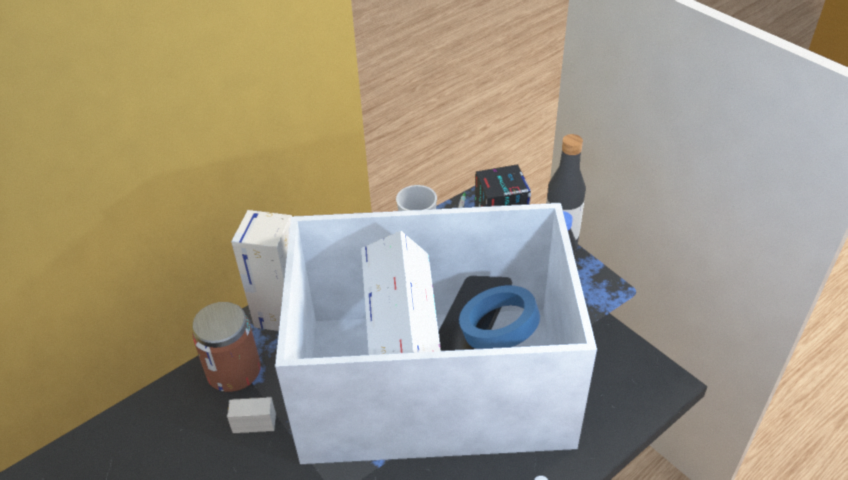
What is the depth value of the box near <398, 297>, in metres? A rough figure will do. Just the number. 1.06
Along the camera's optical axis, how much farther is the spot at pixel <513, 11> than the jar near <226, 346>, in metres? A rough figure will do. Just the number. 2.16
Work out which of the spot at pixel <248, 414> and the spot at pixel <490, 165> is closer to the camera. spot at pixel <248, 414>
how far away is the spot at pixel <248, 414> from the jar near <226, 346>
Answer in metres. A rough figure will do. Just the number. 0.10
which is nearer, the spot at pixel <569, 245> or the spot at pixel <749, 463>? spot at pixel <569, 245>
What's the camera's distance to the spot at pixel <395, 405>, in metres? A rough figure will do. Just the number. 1.03
